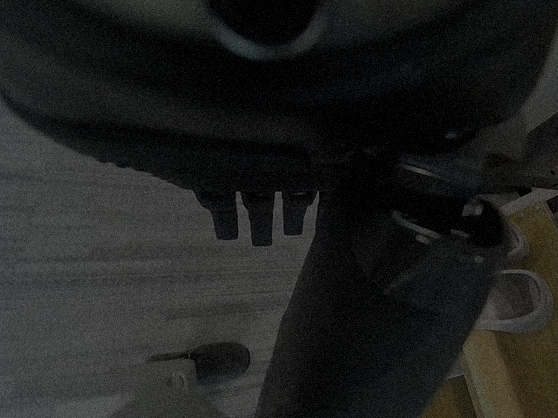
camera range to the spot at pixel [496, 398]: 0.362 metres
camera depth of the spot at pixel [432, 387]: 0.071 metres
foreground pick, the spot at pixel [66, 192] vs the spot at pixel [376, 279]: the spot at pixel [376, 279]
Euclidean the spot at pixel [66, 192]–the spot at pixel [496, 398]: 0.816 metres
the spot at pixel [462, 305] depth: 0.060 metres
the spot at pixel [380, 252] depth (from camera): 0.060 metres
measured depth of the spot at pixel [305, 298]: 0.078 metres
